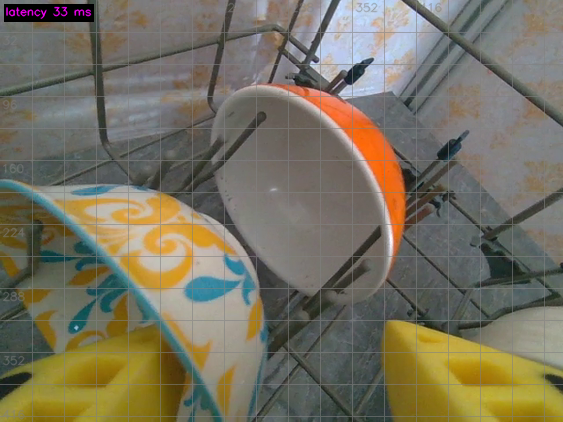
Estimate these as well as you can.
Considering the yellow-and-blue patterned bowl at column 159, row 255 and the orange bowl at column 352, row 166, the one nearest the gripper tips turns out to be the yellow-and-blue patterned bowl.
